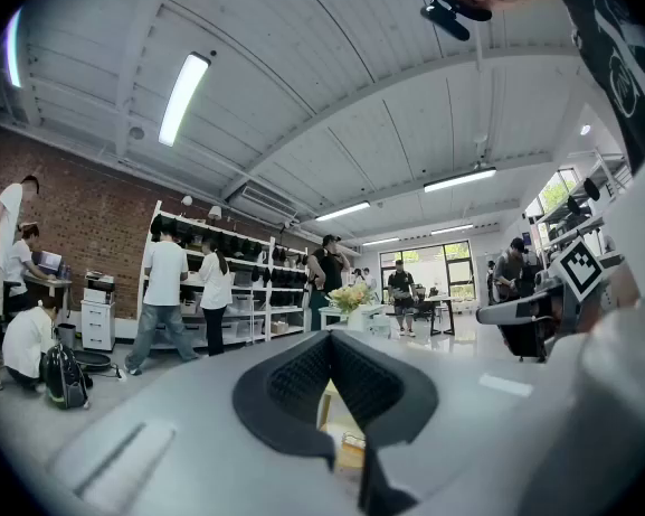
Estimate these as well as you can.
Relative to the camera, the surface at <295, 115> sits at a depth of 165 cm.
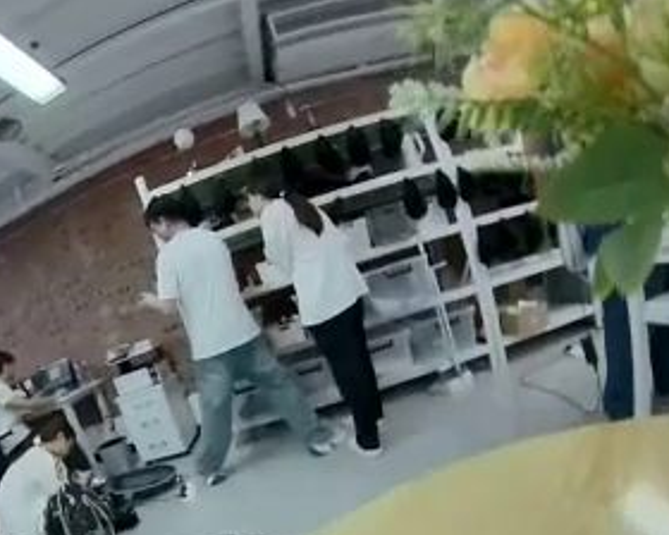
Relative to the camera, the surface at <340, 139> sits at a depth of 248 cm.
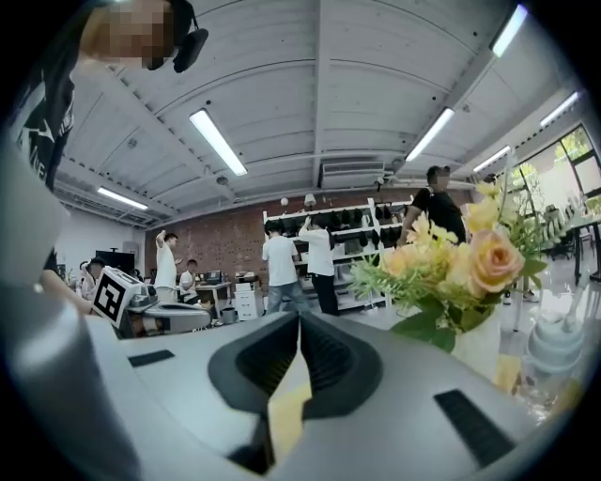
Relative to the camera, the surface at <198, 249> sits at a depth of 326 cm.
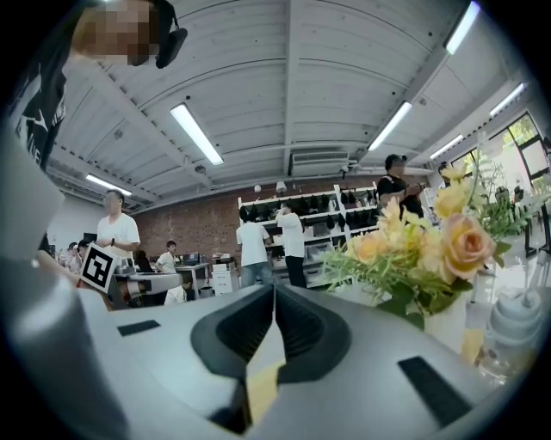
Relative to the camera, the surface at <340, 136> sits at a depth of 228 cm.
